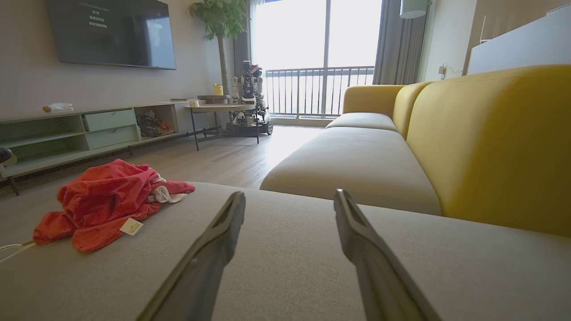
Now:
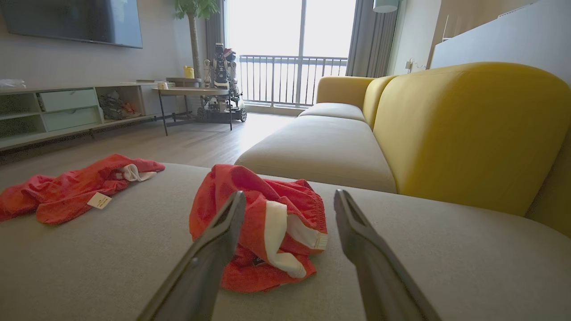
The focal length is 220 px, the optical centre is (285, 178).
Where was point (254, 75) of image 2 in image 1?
[280, 88]
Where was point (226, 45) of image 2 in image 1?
[253, 62]
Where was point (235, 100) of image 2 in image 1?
[262, 114]
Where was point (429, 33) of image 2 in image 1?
[464, 35]
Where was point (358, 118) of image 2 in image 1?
[389, 128]
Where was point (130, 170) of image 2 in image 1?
[161, 192]
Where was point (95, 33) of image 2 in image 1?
[134, 58]
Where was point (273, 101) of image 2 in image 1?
[298, 113]
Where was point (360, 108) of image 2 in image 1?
[390, 116]
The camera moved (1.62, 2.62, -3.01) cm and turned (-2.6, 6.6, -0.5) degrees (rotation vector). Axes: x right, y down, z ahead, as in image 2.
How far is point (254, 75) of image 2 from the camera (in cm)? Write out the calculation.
In image 1: (280, 88)
Lens distortion: small
With the camera's turn undone = (280, 88) rotated by (2.6, -6.6, 0.5) degrees = (255, 75)
Parallax in x = 255 - 254 = 1 px, too small to triangulate
Depth ≈ 415.0 cm
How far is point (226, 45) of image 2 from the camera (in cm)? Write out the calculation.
In image 1: (253, 62)
Lens distortion: small
With the camera's turn undone = (253, 62) rotated by (2.6, -6.6, 0.5) degrees = (226, 46)
Parallax in y = 46 - 45 = 1 px, too small to triangulate
Depth ≈ 387.0 cm
